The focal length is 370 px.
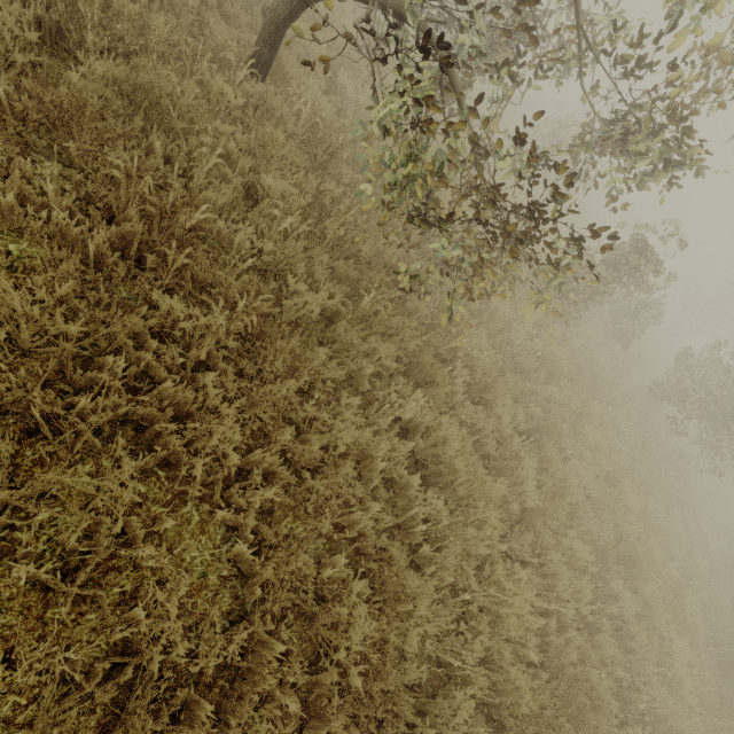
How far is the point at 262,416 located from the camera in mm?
3117

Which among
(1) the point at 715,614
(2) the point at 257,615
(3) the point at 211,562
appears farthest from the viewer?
(1) the point at 715,614

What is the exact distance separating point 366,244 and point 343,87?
14.7 ft

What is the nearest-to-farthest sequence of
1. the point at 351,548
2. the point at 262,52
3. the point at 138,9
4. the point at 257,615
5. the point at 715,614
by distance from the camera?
1. the point at 257,615
2. the point at 351,548
3. the point at 138,9
4. the point at 262,52
5. the point at 715,614

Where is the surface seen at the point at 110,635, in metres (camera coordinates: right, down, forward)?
(-1.52, 1.59, 2.17)

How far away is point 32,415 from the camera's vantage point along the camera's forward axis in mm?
2348

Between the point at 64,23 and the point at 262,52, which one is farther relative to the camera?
the point at 262,52

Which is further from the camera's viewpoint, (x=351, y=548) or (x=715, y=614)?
(x=715, y=614)

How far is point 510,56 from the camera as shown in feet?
20.5

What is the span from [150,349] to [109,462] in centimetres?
85

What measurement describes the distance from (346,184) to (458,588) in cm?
577

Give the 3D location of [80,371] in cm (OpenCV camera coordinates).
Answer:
(-186, 3, 239)

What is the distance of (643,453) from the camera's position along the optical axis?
32.1 feet

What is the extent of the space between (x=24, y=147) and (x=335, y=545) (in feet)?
14.0

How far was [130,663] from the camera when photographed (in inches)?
84.8

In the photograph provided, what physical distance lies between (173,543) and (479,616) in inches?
128

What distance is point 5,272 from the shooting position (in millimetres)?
2564

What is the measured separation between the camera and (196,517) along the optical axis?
2721 mm

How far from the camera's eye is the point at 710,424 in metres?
11.6

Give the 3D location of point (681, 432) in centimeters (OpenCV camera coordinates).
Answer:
(915, 192, 1067)

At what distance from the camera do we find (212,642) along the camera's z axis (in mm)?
2256

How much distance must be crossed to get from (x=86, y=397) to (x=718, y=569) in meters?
14.0

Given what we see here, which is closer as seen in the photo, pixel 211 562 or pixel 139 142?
pixel 211 562
